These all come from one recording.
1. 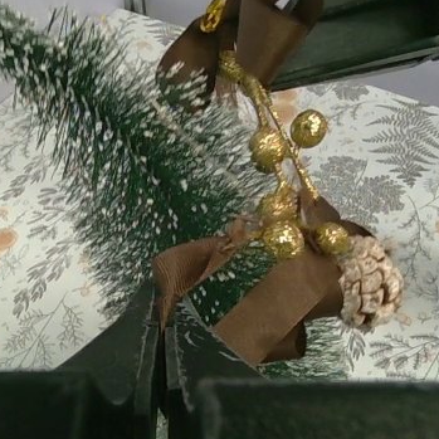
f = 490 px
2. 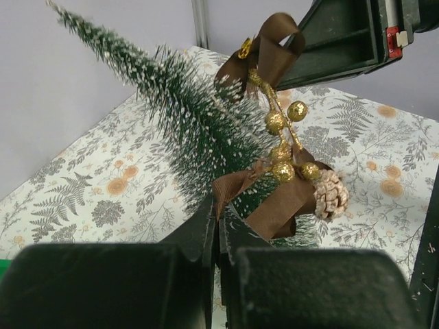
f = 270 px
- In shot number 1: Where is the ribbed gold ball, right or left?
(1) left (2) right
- 2
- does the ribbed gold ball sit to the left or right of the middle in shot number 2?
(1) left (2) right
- 2
